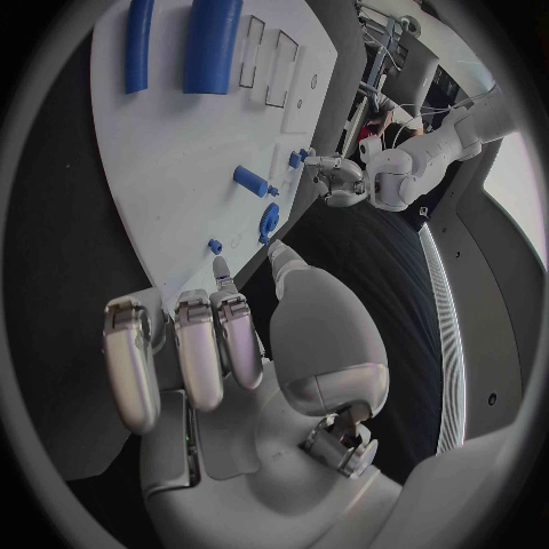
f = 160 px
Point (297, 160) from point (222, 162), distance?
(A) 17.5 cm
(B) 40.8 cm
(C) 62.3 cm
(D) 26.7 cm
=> A
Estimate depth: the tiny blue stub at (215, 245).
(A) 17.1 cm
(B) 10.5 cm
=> A
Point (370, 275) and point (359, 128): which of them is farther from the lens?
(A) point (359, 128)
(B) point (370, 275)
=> A
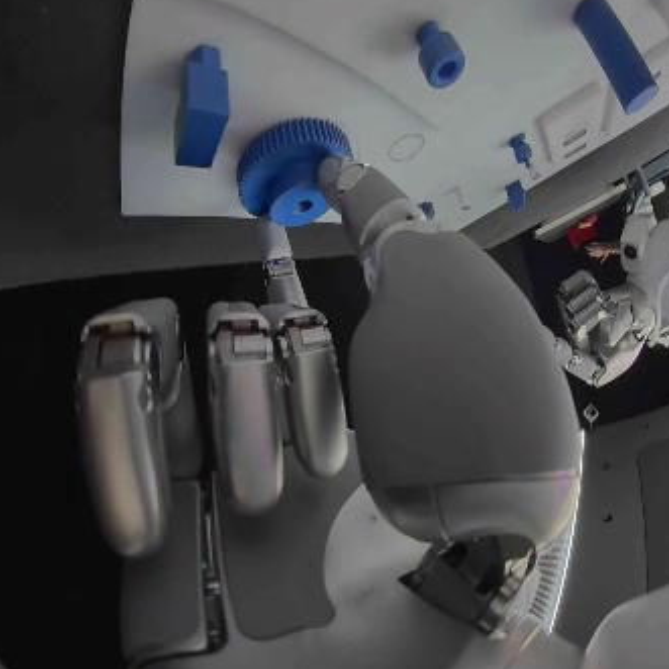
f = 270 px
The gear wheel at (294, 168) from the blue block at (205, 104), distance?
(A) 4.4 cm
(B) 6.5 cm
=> B
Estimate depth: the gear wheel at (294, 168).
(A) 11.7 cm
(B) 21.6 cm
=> A
